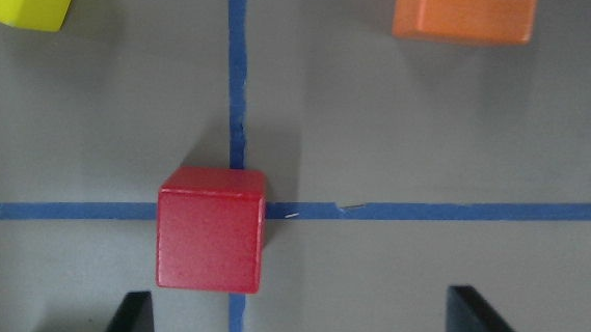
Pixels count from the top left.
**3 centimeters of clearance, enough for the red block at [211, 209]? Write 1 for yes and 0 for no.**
0

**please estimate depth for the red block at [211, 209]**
The red block at [211, 209] sits 22.1 centimeters from the camera.

